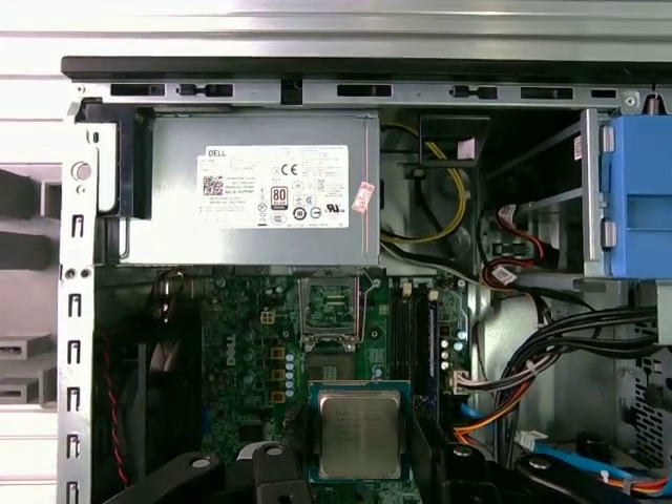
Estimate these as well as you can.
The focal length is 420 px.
[request] Teleop here, how wide is the grey power supply so I can set the jaws?
[reply] That'd be about 0.078 m.
[request] What's the distance from my viewpoint to the cpu?
[reply] Roughly 0.149 m from the viewpoint.
[request] I'd like the real length of the grey power supply, please.
[reply] Roughly 0.116 m.
[request] Distance of the grey power supply from the lens?
[reply] 0.213 m, roughly.
[request] Work out how far the cpu at [359, 432] is from the grey power supply at [252, 189].
[reply] Best guess: 0.128 m.
